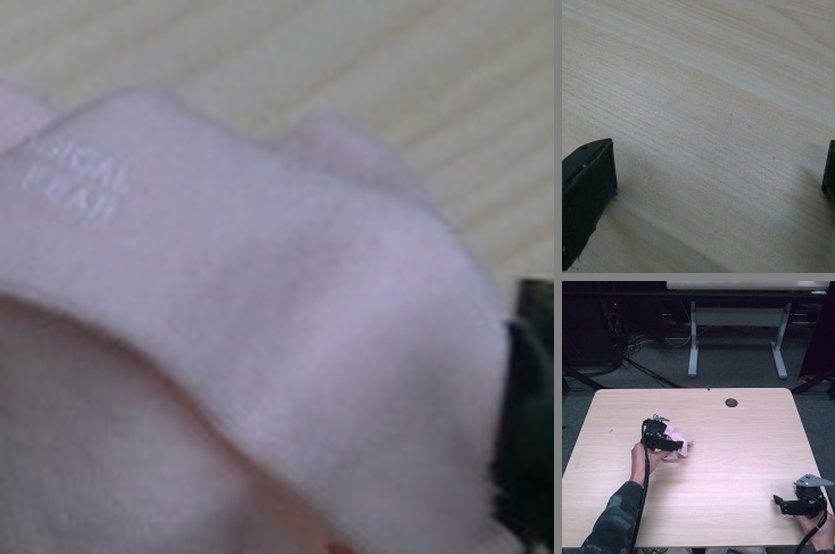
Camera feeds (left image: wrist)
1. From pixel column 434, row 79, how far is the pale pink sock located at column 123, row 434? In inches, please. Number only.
4.9
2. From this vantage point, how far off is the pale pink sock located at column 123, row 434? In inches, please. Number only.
3.7
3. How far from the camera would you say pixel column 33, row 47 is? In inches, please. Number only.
6.8
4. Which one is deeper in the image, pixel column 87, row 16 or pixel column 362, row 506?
pixel column 87, row 16
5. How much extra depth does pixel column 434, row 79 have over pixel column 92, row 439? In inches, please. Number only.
4.1
